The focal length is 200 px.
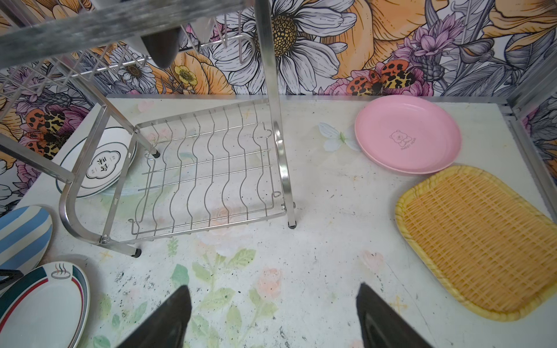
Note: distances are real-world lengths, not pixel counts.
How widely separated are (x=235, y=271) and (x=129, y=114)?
0.55 meters

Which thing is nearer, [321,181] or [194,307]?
[194,307]

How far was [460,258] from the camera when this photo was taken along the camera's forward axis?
0.30 meters

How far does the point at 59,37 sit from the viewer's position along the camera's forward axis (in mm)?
91

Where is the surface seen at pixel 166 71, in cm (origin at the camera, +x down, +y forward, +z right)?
(-31.0, 57.3, -31.3)

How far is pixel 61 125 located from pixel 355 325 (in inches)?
35.57

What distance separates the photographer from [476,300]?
26.7 centimetres

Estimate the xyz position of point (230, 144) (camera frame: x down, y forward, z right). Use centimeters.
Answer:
(-8.9, 47.8, -10.4)

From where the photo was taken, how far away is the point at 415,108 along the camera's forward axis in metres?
0.43

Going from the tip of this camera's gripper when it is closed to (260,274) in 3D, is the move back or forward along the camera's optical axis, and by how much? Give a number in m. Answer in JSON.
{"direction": "forward", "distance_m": 0.241}

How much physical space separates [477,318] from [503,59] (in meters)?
0.48

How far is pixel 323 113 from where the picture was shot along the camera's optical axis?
0.49 m

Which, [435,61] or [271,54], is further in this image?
[435,61]

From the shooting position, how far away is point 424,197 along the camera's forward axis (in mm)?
343

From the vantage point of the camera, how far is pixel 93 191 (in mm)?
458

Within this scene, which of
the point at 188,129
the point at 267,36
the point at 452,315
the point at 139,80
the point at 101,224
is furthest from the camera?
the point at 139,80

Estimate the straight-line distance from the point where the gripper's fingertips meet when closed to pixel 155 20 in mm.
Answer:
133

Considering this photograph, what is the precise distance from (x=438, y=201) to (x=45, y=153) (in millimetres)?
978

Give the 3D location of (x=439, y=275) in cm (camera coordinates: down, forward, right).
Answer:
(12.4, 28.4, 24.4)

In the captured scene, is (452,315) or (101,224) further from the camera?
(101,224)

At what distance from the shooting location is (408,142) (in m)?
0.41

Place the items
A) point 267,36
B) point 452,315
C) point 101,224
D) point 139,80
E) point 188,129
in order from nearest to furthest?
point 267,36 → point 452,315 → point 101,224 → point 188,129 → point 139,80

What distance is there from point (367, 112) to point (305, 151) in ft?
0.54

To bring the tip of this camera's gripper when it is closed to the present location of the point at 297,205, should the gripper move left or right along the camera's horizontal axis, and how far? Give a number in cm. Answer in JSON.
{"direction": "right", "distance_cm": 4.9}

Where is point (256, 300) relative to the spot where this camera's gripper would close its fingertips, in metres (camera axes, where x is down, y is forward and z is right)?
(0.128, 0.224, -0.025)

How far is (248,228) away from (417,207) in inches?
11.97

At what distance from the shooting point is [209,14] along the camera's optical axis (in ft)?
0.30
